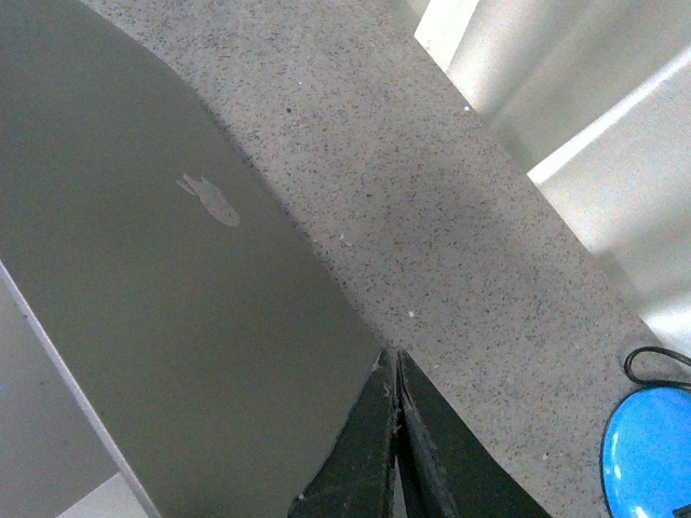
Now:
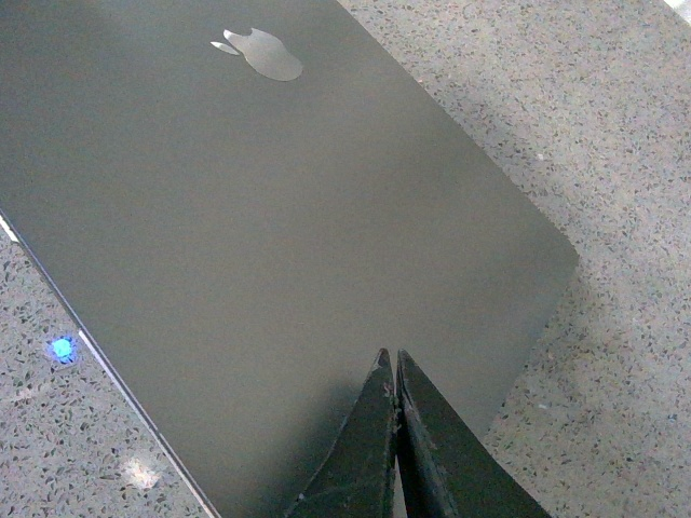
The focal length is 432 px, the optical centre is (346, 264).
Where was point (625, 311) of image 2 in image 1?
hidden
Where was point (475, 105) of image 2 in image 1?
[361, 265]
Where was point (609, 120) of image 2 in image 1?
[473, 283]
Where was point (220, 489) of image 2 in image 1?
out of view
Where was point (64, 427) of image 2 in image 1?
out of view
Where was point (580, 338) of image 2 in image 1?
hidden
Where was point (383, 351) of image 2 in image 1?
on the gripper
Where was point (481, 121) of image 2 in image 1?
[363, 280]
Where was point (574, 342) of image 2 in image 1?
hidden
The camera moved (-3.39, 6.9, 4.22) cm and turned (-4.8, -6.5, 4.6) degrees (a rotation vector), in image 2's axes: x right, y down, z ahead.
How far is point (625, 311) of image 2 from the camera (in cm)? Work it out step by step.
Same point in image 1: hidden, so can't triangulate
Estimated depth ≈ 23.0 cm
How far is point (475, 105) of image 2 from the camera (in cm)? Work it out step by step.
Same point in image 1: (361, 265)
Lens distortion: small
Corrected for the turn = (361, 265) rotated by (4.8, 6.5, -4.6) degrees = (409, 225)
Parallax in y = 225 − 105 = 120 px
Pixels from centre = 225 − 264 = -39 px
Depth = (focal length × move down − pixels from centre × move ahead) / parallax = (432 × 6.9 − (-39) × 4.22) / 120 = (2980.8 − (-164.58)) / 120 = 3145.38 / 120 = 26.2 cm
